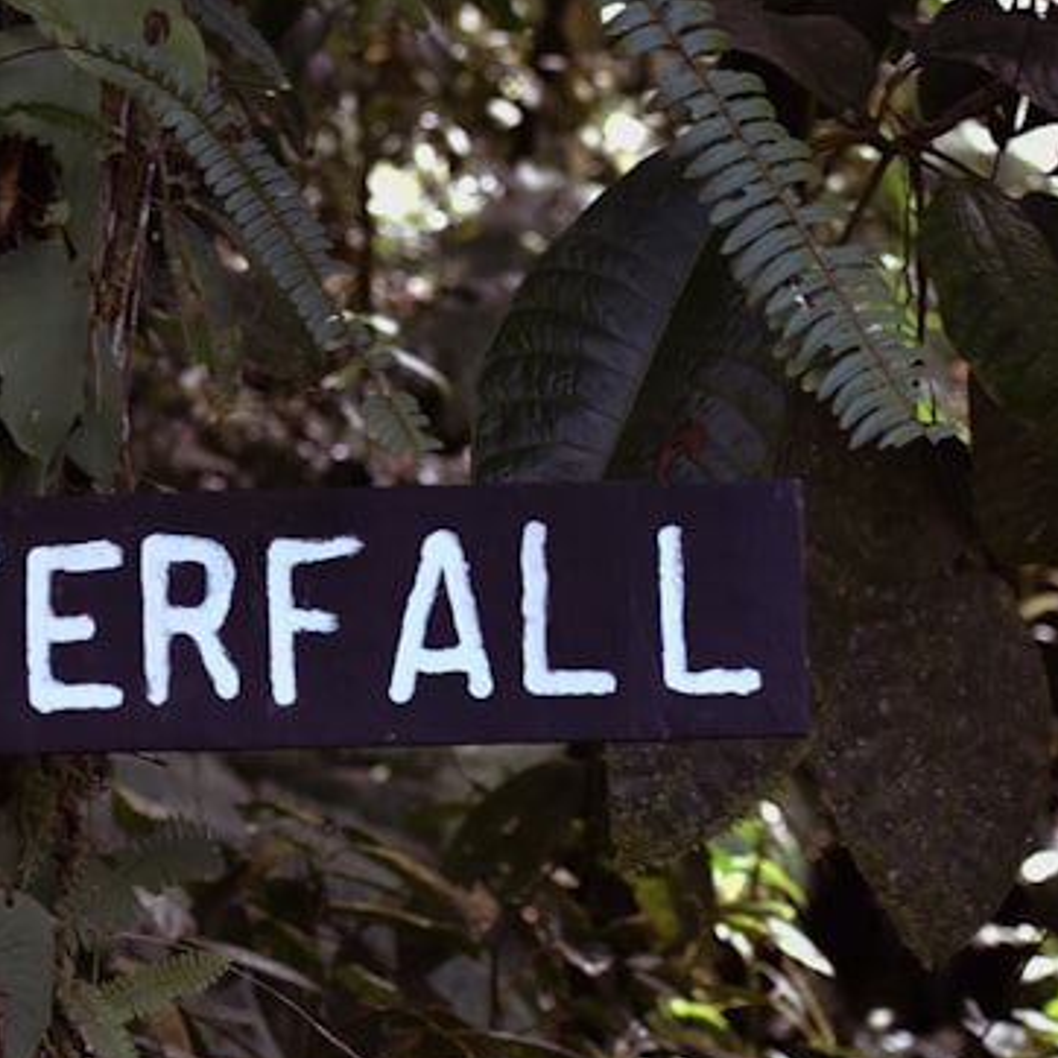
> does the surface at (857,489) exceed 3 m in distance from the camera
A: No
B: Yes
A
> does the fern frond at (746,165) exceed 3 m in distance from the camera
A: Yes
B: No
B
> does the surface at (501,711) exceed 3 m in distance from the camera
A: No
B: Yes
A
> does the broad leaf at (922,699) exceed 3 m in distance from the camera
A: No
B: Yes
A
